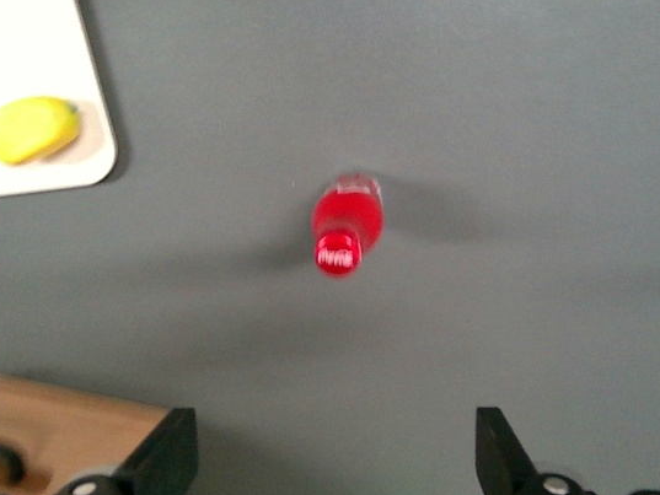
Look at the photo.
[request] Let me know whether the bottle near (345, 225) is farther from the camera than 6 in.
a. No
b. Yes
[reply] b
[request] Let me know whether point (574, 221) is farther from the camera than 40 in.
a. No
b. Yes
[reply] a
[request] Let me know whether the lemon near (30, 130) is farther from the camera than 25 in.
a. No
b. Yes
[reply] a
[request] Let me know whether point (653, 50) is farther from the camera than 30 in.
a. No
b. Yes
[reply] a
[request] Let me know whether point (585, 249) is farther from the camera than 8 in.
a. No
b. Yes
[reply] b
[request] Let me know whether point (21, 238) is farther from the camera than 9 in.
a. No
b. Yes
[reply] b
[request] what depth is point (534, 225) at
a. 63 in
b. 122 in
c. 17 in
d. 33 in
[reply] c
[request] Which is the closer of the two, point (411, 473) or point (133, 62)?
a. point (411, 473)
b. point (133, 62)
[reply] b
